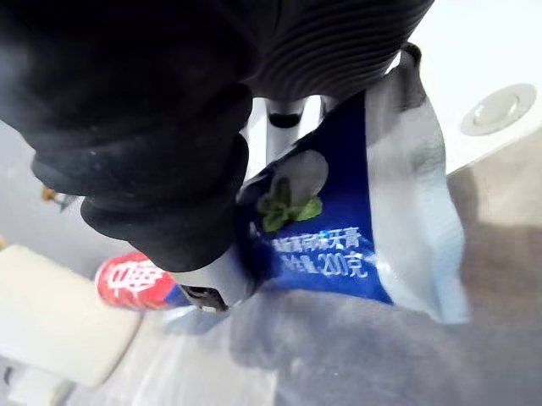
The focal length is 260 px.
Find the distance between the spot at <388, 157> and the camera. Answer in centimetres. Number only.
7.5
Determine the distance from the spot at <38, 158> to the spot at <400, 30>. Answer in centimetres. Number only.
9.8
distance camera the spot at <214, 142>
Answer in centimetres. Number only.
6.5
